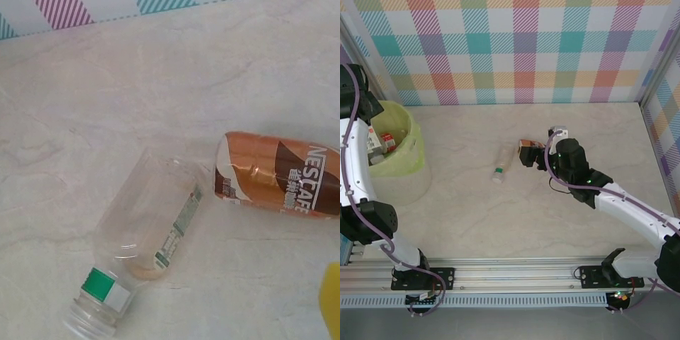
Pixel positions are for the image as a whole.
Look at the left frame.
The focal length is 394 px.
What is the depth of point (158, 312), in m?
0.318
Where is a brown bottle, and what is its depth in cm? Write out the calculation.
Location: (321, 186)
Opposite edges: (323, 216), (334, 148)
Span in pixels = sqrt((334 - 323)^2 + (216 - 148)^2) = 69 px
Physical span ≈ 4.8 cm
Distance from the camera = focal length * physical span / span in pixels = 394 * 4.8 / 69 = 27.4 cm
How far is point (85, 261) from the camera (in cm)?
37.6
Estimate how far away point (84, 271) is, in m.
0.371
